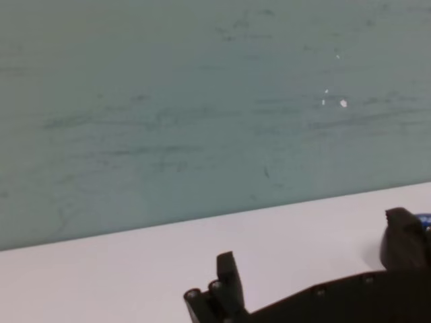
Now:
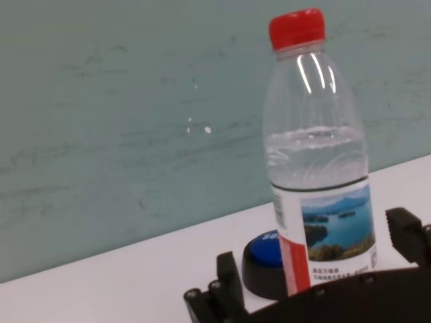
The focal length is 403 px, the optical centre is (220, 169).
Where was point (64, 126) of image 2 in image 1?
[205, 88]
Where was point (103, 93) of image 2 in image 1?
[244, 59]
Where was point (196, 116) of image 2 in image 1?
[333, 87]
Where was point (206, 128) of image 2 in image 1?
[342, 102]
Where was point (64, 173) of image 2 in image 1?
[199, 134]
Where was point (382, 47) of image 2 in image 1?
out of view
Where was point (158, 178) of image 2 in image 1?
[285, 149]
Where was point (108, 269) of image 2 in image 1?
[232, 231]
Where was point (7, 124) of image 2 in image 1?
[156, 82]
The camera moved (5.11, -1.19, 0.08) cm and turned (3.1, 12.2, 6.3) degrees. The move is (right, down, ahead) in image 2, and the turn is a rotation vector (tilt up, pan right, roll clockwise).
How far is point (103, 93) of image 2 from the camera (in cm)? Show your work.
Match in image 1: (244, 59)
Lens distortion: small
With the camera's turn undone = (244, 59) rotated by (-3.1, -12.2, -6.3) degrees = (147, 84)
Shift in x = 147 − 103 = 44 px
Pixels from centre = 147 − 220 = -73 px
Depth = (focal length × move right − pixels from centre × move ahead) ÷ shift = (403 × 5.11 − (-73) × 0.08) ÷ 44 = (2059.33 − (-5.84)) ÷ 44 = 2065.17 ÷ 44 = 46.9 cm
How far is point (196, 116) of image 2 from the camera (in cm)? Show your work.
Match in image 1: (333, 87)
Lens distortion: small
With the camera's turn undone = (333, 87) rotated by (-3.1, -12.2, -6.3) degrees = (236, 105)
Shift in x = 236 − 196 = 40 px
Pixels from centre = 236 − 220 = 16 px
Depth = (focal length × move right − pixels from centre × move ahead) ÷ shift = (403 × 5.11 − 16 × 0.08) ÷ 40 = (2059.33 − 1.28) ÷ 40 = 2058.05 ÷ 40 = 51.5 cm
